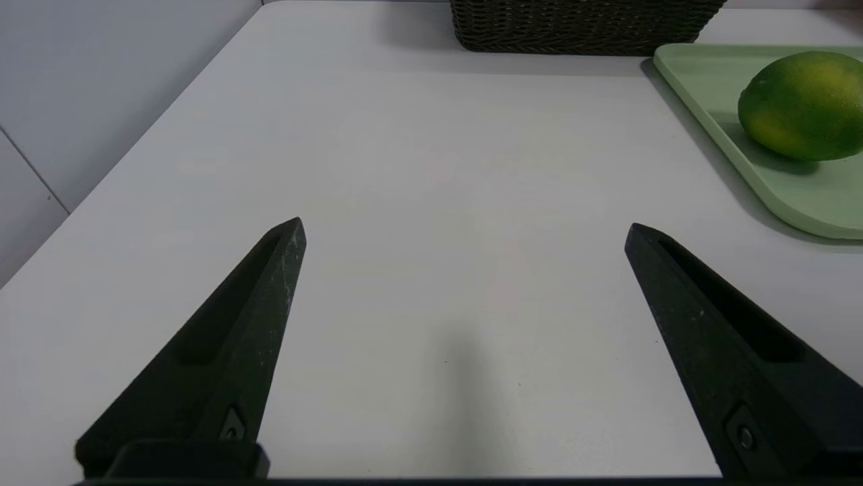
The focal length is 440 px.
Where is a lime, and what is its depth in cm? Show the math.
Location: (802, 104)
Edges: (799, 52), (799, 160)
Size in the image = 160 − 52 = 108 px
Physical size ≈ 6.8 cm
Distance from the camera = focal length × physical size ÷ size in the image = 440 × 6.8 ÷ 108 = 27.7 cm
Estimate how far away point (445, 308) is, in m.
0.21
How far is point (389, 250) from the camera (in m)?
0.24
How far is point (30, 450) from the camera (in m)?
0.16
